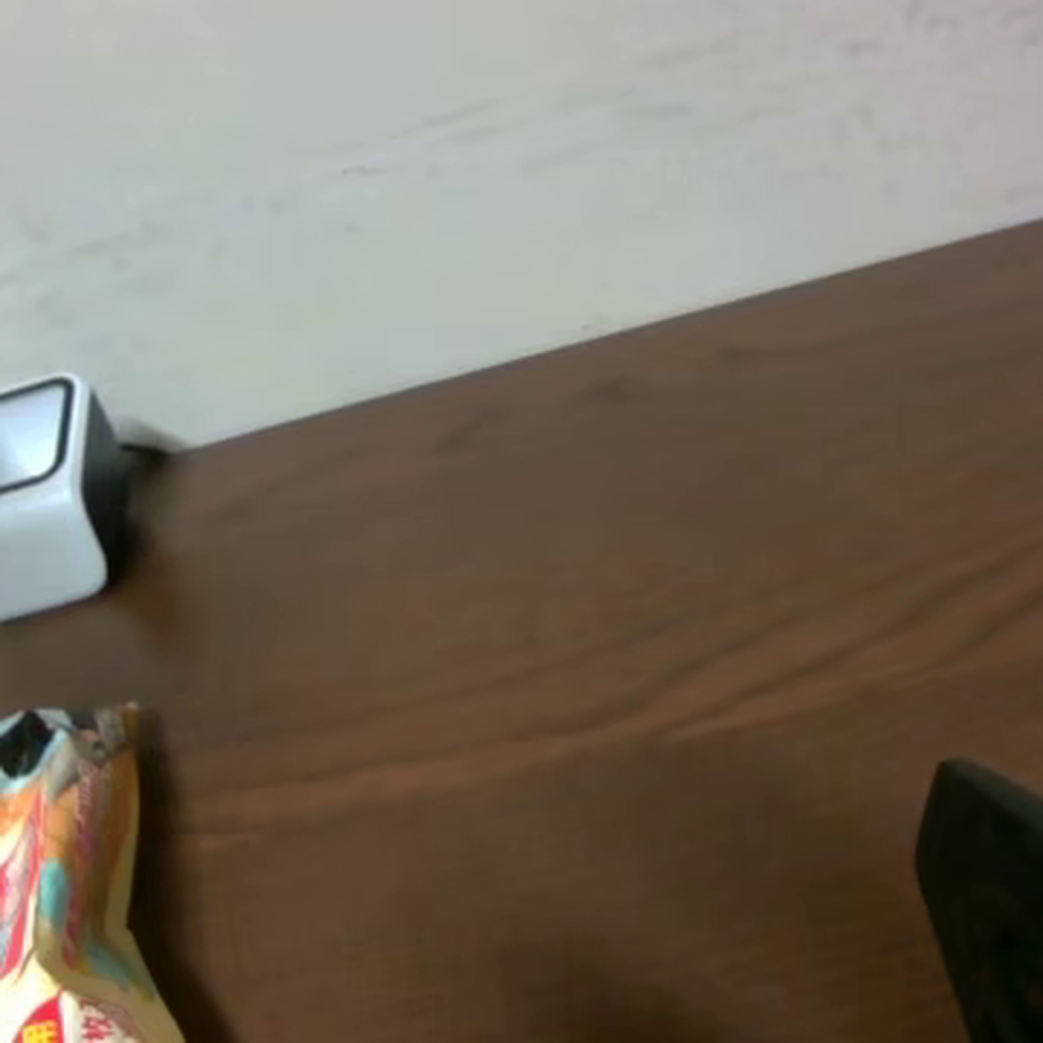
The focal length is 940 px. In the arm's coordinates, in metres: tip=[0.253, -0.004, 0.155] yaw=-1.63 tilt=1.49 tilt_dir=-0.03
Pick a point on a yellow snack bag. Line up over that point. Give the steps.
Yellow snack bag: pixel (50, 986)
Going straight down, the gripper lands: below the picture
Error right in the picture: about -0.120 m
Error up in the picture: about 0.071 m
Picture right, in the arm's axes = (cos(yaw), sin(yaw)) = (cos(-1.63), sin(-1.63)) = (-0.059, -0.998)
Picture up, in the arm's axes = (-sin(yaw), cos(yaw)) = (0.998, -0.059)
Move = error right * picture right + error up * picture up = -0.120 * (-0.059, -0.998) + 0.071 * (0.998, -0.059) = (0.078, 0.116) m
Target = tip + move = (0.253, -0.004) + (0.078, 0.116) = (0.331, 0.112) m
Length of the move = sqrt(0.078^2 + 0.116^2) = 0.140 m
Lined up already (within 0.02 m)? 0.140 >= 0.02, so no
